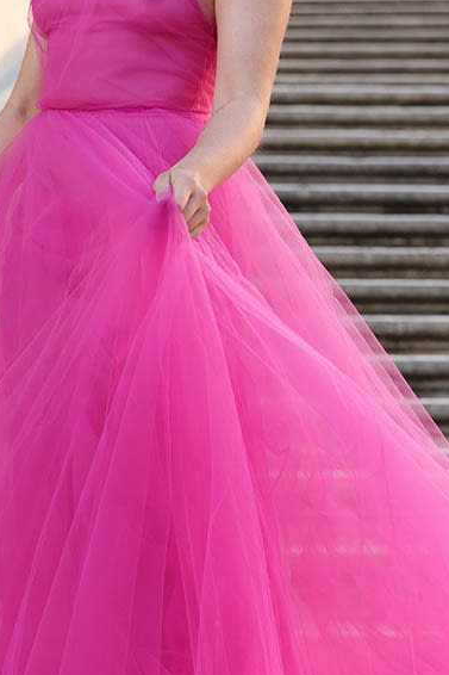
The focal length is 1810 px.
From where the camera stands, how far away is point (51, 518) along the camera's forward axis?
246 centimetres

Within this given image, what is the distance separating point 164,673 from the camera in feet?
7.85

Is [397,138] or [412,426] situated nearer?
[412,426]

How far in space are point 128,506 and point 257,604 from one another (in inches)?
8.4

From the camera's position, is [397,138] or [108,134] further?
[397,138]

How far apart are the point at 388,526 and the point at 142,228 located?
53 centimetres

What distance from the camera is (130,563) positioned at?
2381mm

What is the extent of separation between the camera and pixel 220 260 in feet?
8.63

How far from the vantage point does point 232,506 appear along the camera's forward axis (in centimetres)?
241

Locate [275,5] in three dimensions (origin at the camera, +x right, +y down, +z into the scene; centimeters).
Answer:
(7, -47, 259)

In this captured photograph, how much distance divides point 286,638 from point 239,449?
27 cm

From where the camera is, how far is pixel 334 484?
251 cm

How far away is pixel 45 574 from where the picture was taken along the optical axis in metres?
2.44

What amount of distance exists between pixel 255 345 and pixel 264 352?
17mm

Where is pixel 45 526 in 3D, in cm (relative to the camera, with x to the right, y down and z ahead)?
(-24, 26, 245)

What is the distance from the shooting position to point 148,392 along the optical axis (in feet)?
7.95

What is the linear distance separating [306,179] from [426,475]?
14.5ft

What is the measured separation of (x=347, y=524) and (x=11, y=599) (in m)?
0.47

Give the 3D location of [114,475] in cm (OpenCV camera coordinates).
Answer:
(-15, 18, 240)

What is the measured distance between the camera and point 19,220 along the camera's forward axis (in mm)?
2686
